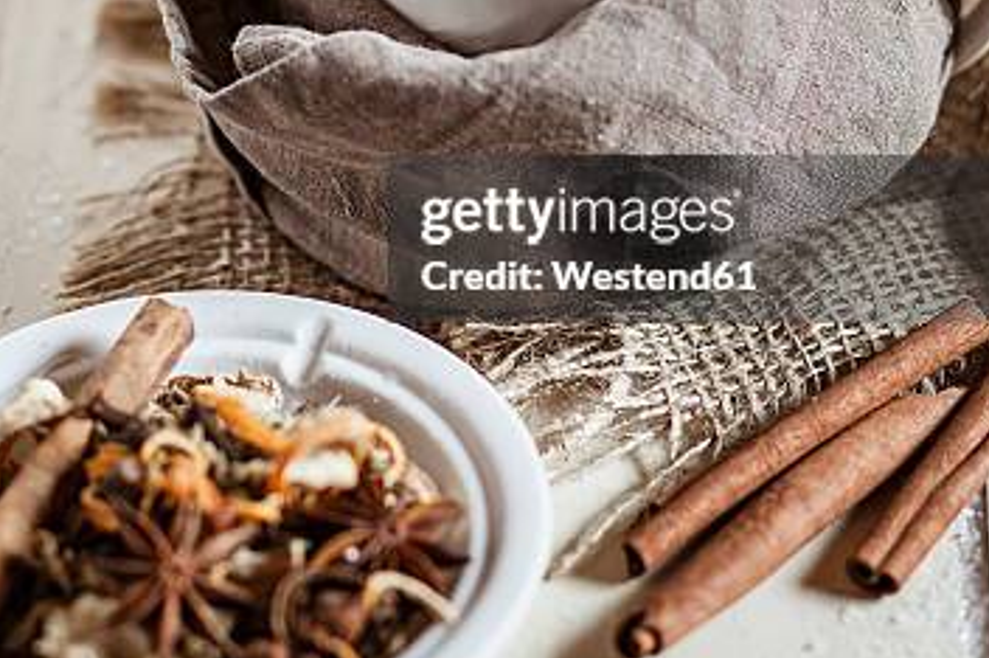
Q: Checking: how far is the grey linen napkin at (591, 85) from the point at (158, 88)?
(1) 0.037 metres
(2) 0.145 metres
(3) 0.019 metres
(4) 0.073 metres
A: 2
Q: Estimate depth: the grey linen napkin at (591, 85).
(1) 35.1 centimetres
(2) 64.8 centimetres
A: 2
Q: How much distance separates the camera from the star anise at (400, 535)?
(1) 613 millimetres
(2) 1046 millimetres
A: 1
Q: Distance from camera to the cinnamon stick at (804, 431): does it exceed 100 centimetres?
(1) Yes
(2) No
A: 2
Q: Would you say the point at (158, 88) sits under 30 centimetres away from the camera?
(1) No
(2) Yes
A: 1
